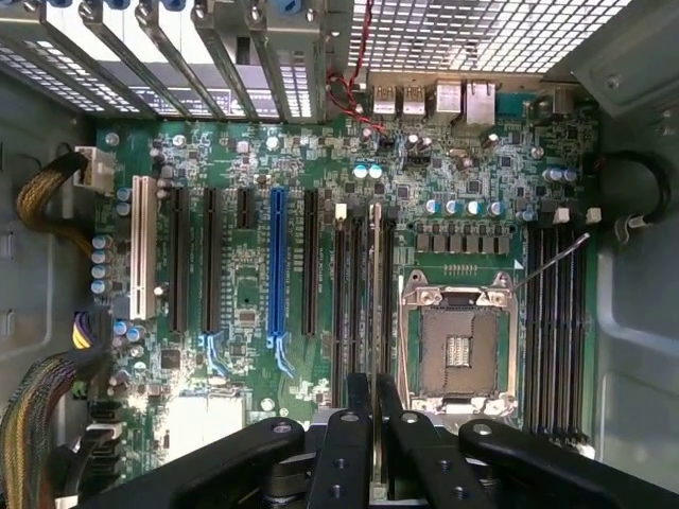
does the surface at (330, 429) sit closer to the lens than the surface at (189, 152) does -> Yes
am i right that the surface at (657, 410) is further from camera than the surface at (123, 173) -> No
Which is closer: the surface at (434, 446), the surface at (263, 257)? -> surface at (434, 446)
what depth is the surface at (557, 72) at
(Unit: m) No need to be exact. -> 0.23
